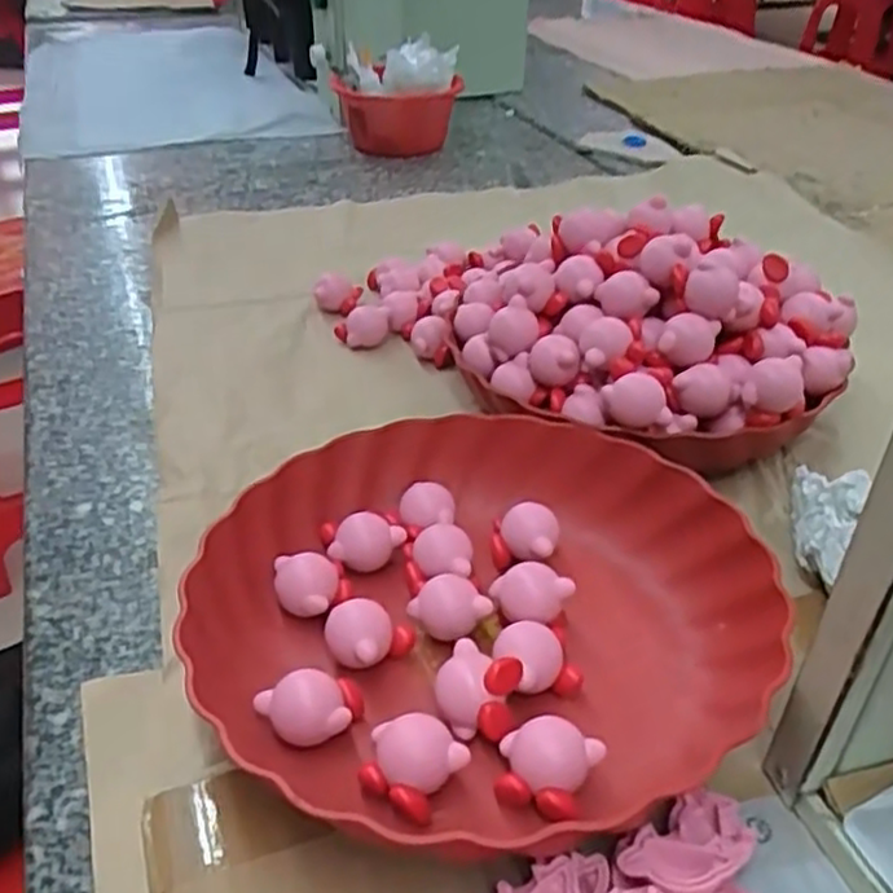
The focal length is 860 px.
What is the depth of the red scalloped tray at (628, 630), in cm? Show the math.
Endpoints: (174, 626), (792, 626)
Real span ~ 27.6 cm
Span in pixels = 792 - 174 = 618 px
Depth = focal length * real span / span in pixels = 860 * 27.6 / 618 = 38.4 cm
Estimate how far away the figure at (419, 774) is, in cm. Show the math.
Endpoints: (434, 716), (379, 798)
Real span ~ 3.7 cm
Span in pixels = sqrt((434 - 379)**2 + (798 - 716)**2) = 99 px
Depth = focal length * real span / span in pixels = 860 * 3.7 / 99 = 32.1 cm
